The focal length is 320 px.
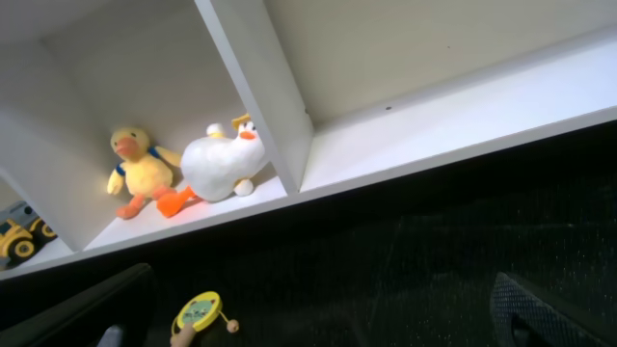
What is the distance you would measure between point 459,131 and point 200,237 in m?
0.409

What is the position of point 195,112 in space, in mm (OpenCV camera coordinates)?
(-160, -92, 452)

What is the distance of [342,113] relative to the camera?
19.25 inches

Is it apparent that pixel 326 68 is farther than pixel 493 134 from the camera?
Yes

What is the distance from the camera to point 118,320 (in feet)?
0.233

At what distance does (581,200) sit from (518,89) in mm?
130

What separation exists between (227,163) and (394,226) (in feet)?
0.662

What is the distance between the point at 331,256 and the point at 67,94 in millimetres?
424

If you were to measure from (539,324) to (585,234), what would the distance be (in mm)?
263

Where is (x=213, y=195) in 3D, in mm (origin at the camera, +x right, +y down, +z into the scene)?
(-109, 22, 368)

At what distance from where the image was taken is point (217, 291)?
383mm

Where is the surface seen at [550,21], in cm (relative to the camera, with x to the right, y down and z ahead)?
(31.4, -19.9, 40.3)

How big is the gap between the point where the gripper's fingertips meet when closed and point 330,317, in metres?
0.216

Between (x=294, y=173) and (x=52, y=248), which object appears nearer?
(x=294, y=173)

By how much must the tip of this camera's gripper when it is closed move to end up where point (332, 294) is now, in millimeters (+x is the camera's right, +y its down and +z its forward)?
(25, 82, 215)

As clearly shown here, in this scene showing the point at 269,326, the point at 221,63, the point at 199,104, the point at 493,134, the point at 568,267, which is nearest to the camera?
the point at 568,267

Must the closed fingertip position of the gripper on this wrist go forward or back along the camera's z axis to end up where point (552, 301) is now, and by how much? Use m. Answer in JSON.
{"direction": "back", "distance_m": 0.025}

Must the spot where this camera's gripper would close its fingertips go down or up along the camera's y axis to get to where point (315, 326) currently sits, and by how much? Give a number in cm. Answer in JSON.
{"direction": "down", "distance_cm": 10.3}

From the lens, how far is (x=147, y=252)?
1.781 feet

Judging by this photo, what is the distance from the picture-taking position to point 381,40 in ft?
1.409

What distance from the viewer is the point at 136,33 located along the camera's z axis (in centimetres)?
40.6

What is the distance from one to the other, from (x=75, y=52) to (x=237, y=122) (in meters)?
0.263

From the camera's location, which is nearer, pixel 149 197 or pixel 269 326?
pixel 269 326

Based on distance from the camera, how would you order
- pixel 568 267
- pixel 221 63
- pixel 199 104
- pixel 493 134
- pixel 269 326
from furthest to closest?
pixel 199 104, pixel 221 63, pixel 269 326, pixel 493 134, pixel 568 267

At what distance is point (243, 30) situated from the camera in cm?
30.1

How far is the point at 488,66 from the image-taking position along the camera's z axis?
43.6cm

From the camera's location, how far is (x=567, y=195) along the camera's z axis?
304mm
